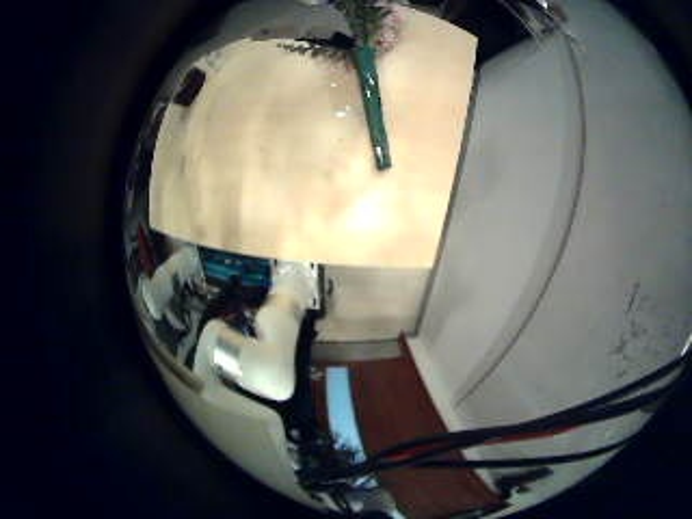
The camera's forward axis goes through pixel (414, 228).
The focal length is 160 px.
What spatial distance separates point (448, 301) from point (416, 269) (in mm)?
362

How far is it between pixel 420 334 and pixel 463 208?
1241 mm

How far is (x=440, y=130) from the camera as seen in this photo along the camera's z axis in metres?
0.360

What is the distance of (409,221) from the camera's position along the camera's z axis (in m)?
0.401

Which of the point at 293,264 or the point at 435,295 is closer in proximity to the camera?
the point at 293,264

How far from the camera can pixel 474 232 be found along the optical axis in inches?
37.14

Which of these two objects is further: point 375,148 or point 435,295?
point 435,295

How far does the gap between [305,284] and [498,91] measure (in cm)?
136.8

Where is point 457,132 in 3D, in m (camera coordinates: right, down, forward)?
(0.109, -0.249, 0.377)

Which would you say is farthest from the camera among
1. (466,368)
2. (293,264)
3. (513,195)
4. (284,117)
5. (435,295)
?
(435,295)

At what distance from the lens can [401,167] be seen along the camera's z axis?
0.356 m

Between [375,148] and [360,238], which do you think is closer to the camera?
[375,148]

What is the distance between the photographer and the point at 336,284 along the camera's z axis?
1.093 m

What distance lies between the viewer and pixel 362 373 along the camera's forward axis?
102.7 centimetres

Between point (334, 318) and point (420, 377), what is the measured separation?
0.864 m

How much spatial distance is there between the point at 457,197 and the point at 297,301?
3.566 feet

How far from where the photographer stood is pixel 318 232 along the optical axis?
0.332 metres

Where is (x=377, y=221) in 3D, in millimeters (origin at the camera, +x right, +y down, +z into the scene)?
(-89, -16, 372)

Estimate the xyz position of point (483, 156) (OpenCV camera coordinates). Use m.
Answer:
(0.422, -0.447, 0.913)

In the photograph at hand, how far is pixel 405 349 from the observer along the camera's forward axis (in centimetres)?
129.7

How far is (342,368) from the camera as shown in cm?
99.2

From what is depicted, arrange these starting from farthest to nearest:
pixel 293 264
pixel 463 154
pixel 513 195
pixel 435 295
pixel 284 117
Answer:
pixel 435 295
pixel 463 154
pixel 513 195
pixel 293 264
pixel 284 117

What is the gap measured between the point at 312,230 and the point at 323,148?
17.9 centimetres
